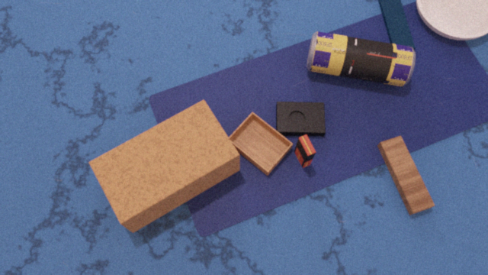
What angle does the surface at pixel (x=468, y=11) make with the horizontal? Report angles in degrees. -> 0°
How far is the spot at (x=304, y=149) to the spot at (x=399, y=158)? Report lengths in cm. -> 13.0 centimetres
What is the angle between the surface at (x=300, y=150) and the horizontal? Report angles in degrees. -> 89°
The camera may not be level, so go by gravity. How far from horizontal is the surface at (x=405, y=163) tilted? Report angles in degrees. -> 0°
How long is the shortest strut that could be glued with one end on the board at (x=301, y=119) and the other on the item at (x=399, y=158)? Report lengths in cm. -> 7.0 centimetres
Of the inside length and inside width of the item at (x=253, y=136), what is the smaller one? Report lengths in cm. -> 4.7 centimetres
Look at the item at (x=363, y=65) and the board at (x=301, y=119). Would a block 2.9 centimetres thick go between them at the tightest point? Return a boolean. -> true
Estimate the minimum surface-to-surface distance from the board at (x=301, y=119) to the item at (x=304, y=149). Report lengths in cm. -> 1.7 centimetres
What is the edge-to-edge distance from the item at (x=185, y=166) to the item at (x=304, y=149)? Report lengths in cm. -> 7.5 centimetres
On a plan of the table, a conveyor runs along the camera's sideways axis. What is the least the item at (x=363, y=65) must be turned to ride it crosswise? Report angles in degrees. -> 81°
